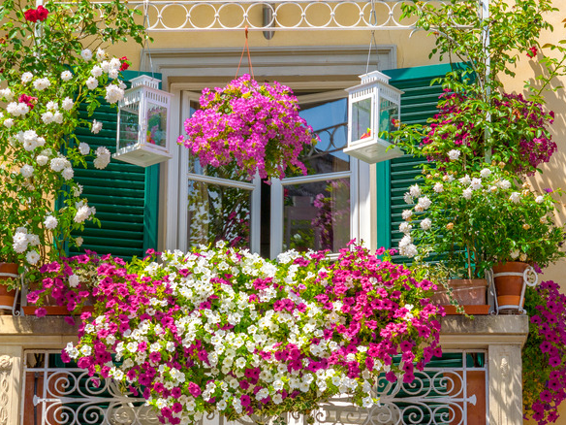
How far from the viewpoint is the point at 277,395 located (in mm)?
5415

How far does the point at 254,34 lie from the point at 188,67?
523mm

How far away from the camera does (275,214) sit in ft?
24.0

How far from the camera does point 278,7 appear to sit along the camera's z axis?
6.97 metres

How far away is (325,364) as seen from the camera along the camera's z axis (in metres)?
5.51

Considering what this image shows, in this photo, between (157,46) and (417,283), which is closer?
(417,283)

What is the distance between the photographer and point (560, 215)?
6.91m

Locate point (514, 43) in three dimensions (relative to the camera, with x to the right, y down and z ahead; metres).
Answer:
(1.44, -1.05, 6.57)

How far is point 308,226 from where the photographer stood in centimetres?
730

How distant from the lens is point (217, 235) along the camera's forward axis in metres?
7.29

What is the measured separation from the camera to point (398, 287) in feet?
18.6

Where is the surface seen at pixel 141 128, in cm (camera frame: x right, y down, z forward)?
(-85, -50, 626)

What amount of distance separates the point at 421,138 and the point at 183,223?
5.82 ft

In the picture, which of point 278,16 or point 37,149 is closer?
point 37,149

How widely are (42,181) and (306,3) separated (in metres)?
2.38

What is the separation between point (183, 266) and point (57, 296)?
0.72m

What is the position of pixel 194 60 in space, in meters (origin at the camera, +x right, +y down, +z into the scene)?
(-0.62, -1.06, 7.32)

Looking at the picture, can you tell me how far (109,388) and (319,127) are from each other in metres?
2.63

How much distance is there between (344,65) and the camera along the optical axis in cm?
729

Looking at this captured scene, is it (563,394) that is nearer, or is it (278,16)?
(563,394)

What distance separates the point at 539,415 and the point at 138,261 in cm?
252
